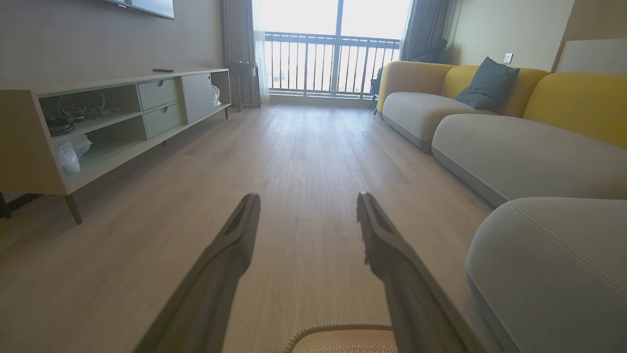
Distance from the seat at [562, 269] to pixel [211, 49]? It's about 328.3 centimetres.
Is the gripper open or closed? The gripper is open, with a wide gap between its two fingers.
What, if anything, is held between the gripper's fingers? The gripper isn't holding anything.
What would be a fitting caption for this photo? Gripper's low view of a bright living room
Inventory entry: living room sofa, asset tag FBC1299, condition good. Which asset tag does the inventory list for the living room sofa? FBC1299
